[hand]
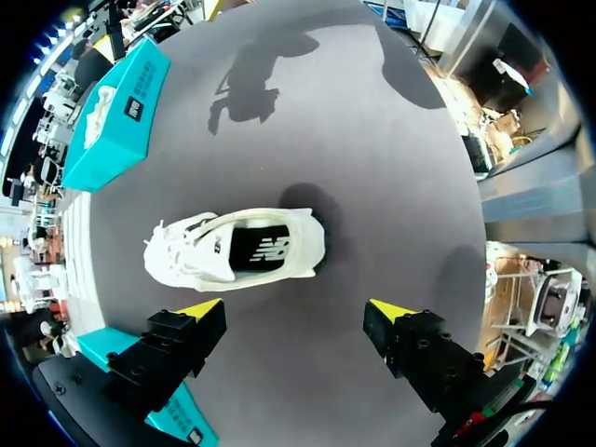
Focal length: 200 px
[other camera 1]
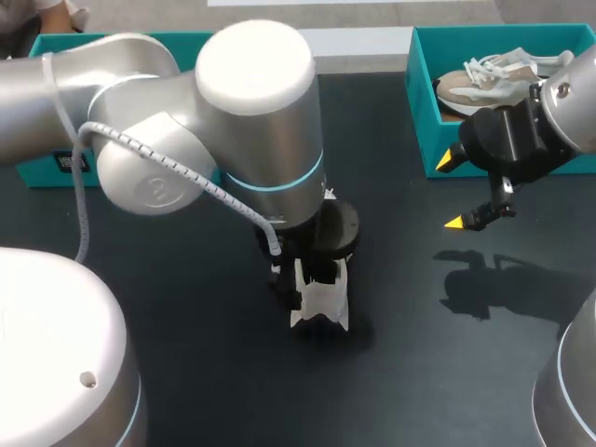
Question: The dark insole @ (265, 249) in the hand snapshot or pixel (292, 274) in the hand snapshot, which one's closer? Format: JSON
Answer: {"result": "pixel (292, 274) in the hand snapshot"}

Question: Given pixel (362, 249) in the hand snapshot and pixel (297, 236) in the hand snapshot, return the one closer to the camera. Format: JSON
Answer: {"result": "pixel (297, 236) in the hand snapshot"}

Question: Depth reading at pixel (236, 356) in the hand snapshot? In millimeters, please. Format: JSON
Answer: {"result_mm": 275}

